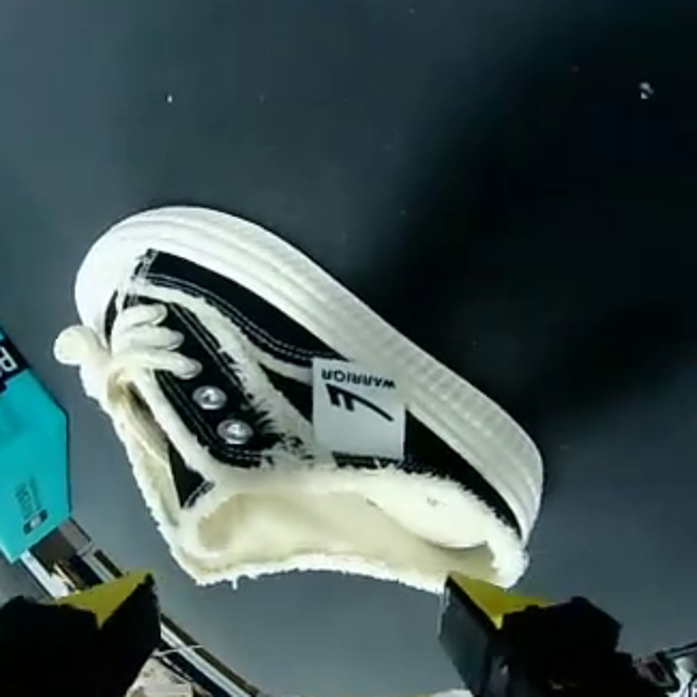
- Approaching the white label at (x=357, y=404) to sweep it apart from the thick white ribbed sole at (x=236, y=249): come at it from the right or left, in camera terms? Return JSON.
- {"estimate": "left"}
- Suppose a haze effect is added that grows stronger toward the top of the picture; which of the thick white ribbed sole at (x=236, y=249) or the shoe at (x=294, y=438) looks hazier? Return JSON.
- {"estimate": "the thick white ribbed sole"}
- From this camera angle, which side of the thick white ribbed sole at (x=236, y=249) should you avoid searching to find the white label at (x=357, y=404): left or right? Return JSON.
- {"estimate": "left"}
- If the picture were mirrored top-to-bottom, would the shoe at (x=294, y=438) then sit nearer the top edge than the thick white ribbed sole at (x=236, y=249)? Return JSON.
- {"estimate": "yes"}
